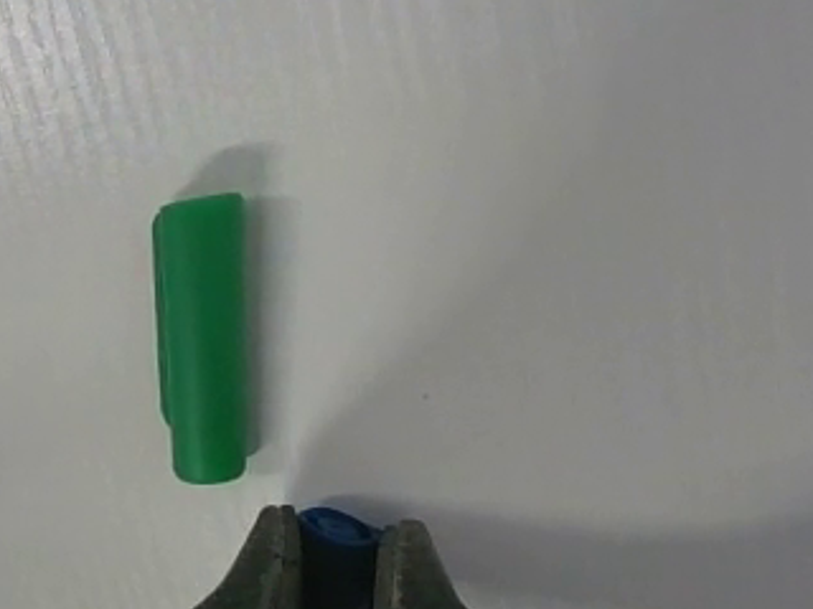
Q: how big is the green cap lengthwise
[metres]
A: It comes to about 0.041 m.
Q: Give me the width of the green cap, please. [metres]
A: Just about 0.012 m.
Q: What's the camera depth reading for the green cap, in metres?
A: It's roughly 0.135 m from the lens.
